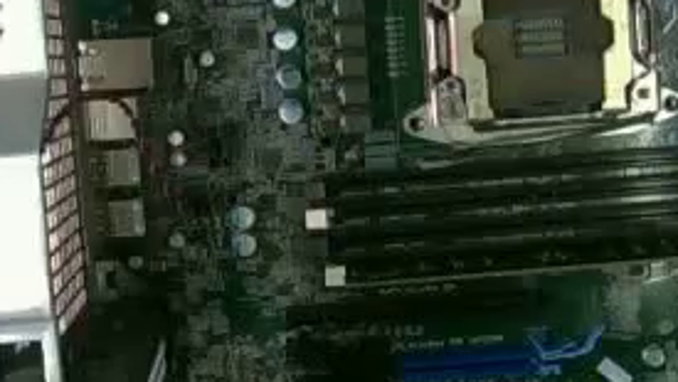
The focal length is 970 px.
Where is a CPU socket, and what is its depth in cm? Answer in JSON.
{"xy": [541, 43], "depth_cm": 34.8}
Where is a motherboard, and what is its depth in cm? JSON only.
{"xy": [518, 89], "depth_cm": 34.8}
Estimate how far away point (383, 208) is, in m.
0.346
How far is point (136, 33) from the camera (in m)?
0.343
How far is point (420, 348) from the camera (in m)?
0.352
